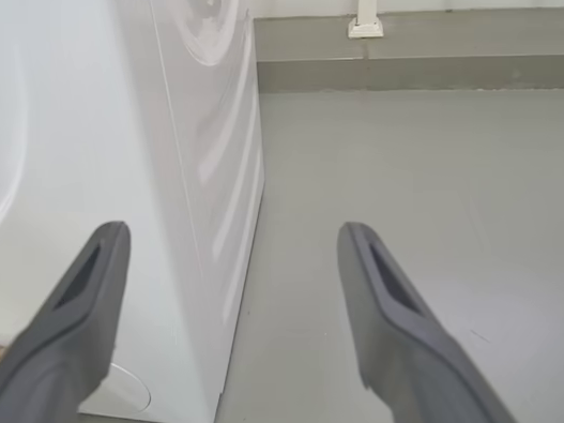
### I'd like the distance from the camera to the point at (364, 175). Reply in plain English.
Looks like 0.885 m.

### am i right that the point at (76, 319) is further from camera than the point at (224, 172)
no

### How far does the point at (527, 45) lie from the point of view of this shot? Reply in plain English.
Estimated at 1.076 m.

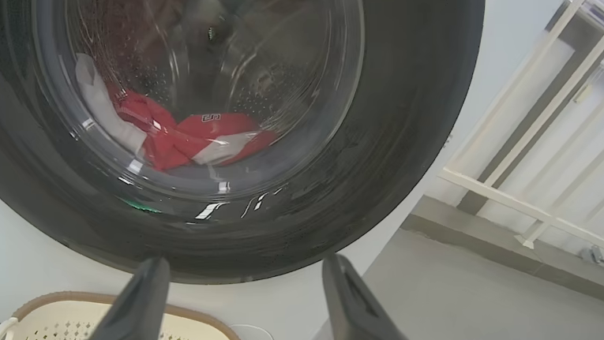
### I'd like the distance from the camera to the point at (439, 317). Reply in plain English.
Looks like 1.123 m.

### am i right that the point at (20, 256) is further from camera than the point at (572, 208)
no

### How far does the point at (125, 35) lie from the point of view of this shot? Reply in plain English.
Estimated at 0.378 m.

